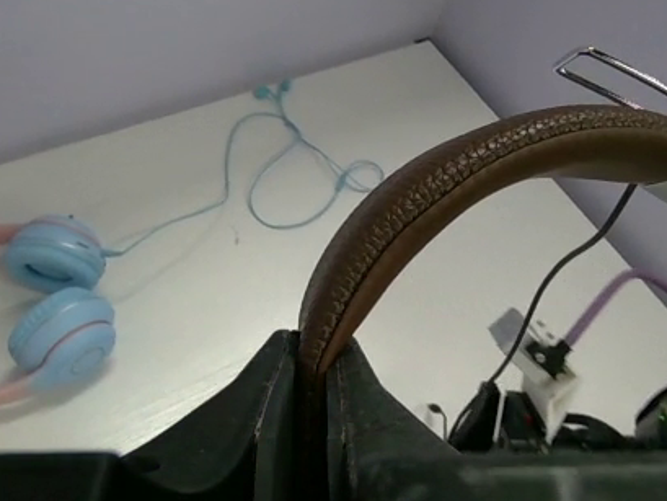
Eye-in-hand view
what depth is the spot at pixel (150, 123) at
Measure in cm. 75.5 cm
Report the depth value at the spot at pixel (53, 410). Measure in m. 0.558 m
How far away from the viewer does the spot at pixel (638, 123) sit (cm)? 12.9 cm
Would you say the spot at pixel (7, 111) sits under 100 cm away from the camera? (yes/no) Yes
